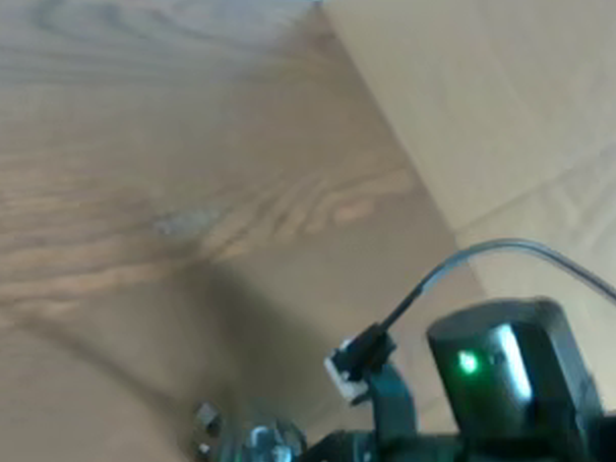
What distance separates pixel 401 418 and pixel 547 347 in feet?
0.42

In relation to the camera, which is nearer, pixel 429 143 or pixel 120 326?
pixel 120 326

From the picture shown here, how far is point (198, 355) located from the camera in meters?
0.53

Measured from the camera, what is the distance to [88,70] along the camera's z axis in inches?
23.25

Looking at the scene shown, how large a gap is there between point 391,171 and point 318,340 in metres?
0.38

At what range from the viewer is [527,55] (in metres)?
0.91

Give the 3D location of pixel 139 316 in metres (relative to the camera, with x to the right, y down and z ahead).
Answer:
(-0.131, 0.066, 0.497)

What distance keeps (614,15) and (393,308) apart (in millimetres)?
441

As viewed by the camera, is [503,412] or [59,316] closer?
[503,412]

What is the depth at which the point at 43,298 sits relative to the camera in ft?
1.44

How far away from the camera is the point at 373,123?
100.2cm

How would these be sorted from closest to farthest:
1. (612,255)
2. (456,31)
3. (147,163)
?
(147,163) < (612,255) < (456,31)

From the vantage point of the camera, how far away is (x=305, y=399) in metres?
0.60

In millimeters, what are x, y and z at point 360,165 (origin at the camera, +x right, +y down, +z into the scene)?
(66, -85, 902)

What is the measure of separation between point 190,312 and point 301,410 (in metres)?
0.14

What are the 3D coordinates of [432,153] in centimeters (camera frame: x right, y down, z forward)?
(17.3, -10.9, 98.8)

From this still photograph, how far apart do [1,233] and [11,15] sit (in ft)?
0.73

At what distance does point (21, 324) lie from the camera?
418 millimetres

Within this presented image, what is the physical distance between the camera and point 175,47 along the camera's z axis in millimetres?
713

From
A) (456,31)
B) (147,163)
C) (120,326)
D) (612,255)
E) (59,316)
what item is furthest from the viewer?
(456,31)

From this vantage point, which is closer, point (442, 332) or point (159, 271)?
point (442, 332)

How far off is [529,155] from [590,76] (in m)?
0.12

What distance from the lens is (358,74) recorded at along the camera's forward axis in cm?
103.9
